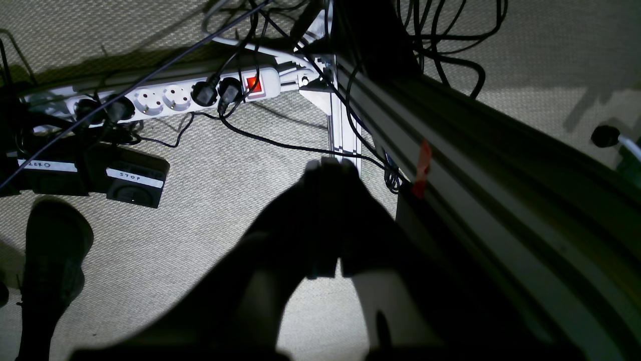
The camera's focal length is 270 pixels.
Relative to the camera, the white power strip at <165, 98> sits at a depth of 40.8 cm.
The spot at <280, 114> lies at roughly 51.4 cm from the camera.
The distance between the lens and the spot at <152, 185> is 49.9 cm.
